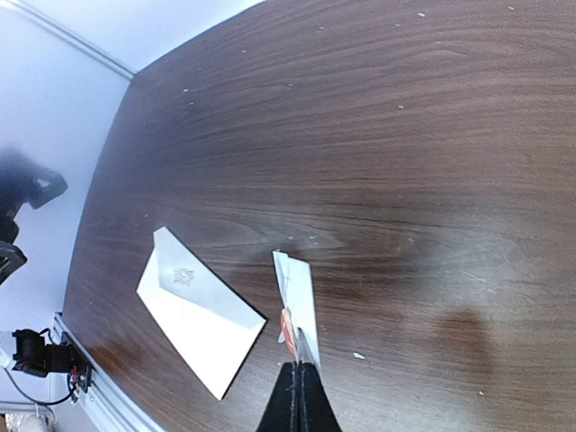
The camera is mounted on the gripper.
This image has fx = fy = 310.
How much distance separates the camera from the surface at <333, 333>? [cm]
~24 cm
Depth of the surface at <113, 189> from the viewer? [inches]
~22 in
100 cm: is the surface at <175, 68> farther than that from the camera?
no
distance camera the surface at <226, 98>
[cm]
~42 cm
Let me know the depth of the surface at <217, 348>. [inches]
~12 in
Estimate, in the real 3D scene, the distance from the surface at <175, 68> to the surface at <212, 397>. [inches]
~24 in
